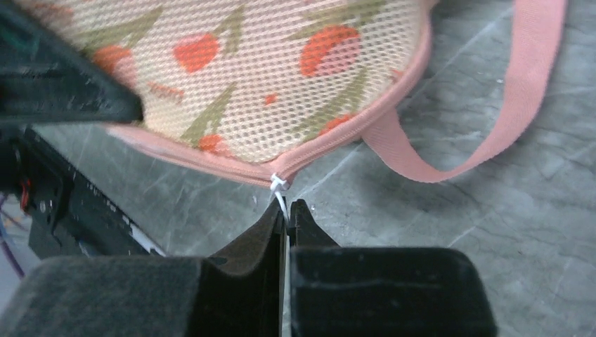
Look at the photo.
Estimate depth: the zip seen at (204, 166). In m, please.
The zip seen at (204, 166) sits about 0.140 metres away.

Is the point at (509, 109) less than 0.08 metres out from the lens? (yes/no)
No

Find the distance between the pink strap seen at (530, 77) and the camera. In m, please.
Estimated at 0.148 metres.

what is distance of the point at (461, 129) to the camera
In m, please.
About 0.163 metres.

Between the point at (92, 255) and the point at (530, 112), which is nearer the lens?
The point at (530, 112) is in front.

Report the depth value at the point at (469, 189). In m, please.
It's about 0.162 metres away.

